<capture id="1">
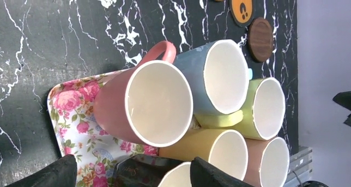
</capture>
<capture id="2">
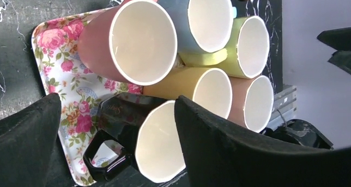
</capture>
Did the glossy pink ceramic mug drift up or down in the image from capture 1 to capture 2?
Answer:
up
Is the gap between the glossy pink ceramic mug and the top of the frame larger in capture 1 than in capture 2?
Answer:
yes
